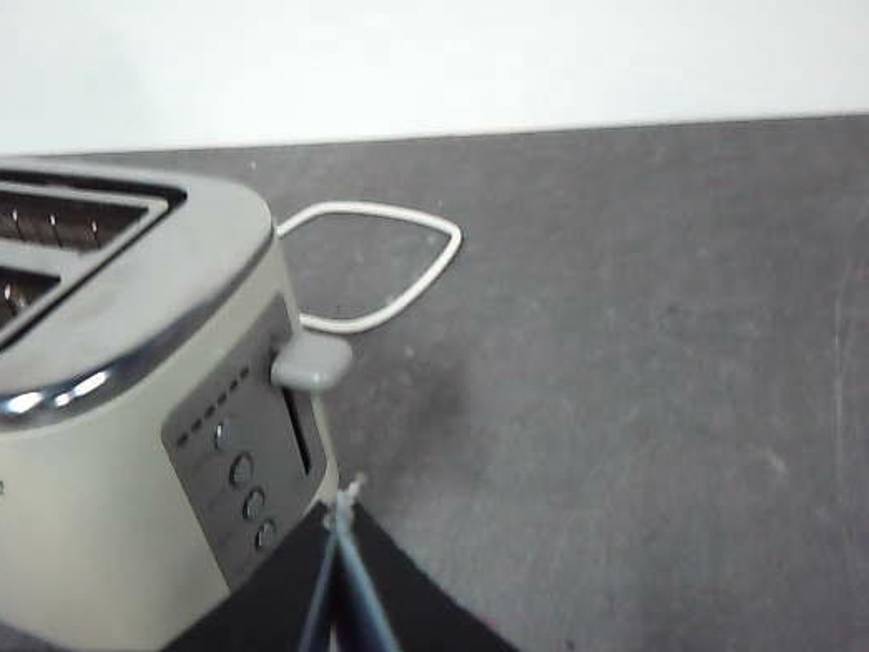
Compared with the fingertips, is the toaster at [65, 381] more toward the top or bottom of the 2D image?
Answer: top
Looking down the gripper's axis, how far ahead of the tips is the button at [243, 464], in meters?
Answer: around 0.145 meters
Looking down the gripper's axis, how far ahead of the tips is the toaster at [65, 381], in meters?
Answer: around 0.100 meters
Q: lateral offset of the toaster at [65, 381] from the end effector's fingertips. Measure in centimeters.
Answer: 8.8 centimeters left
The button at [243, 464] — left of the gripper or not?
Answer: yes
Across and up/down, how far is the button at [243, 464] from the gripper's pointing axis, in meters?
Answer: 0.042 meters left; 0.069 meters down
